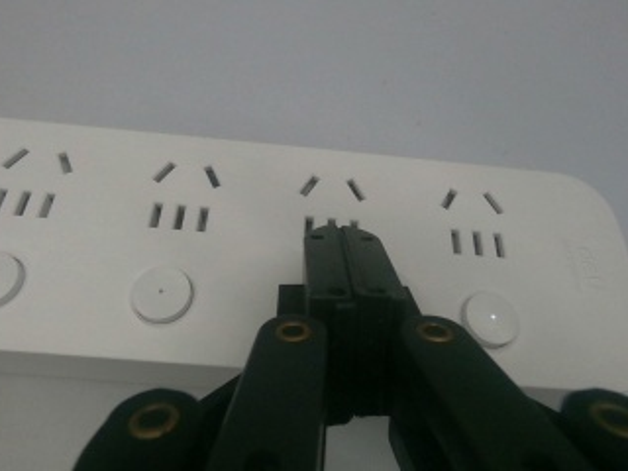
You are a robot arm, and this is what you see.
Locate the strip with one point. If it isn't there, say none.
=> (269, 236)
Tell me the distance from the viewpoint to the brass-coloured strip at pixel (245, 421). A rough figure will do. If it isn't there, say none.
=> none
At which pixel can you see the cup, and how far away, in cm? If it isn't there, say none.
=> none
